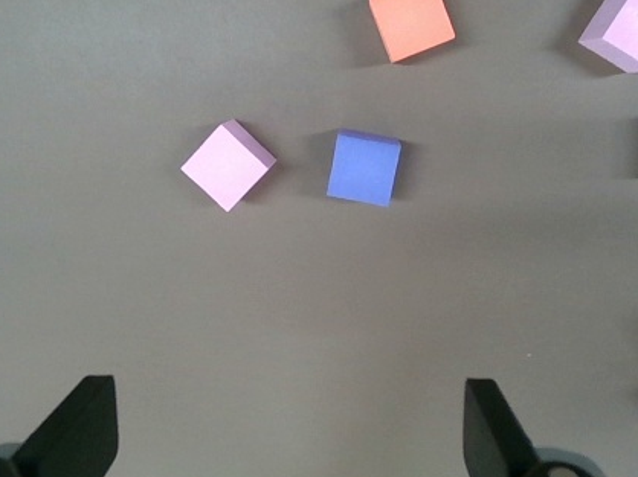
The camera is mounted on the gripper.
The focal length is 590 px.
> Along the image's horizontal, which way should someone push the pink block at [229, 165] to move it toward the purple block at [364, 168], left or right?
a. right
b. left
a
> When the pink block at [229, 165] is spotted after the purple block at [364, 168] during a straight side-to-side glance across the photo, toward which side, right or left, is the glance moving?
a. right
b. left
b
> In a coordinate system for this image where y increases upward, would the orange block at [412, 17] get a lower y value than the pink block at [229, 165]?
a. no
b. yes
a
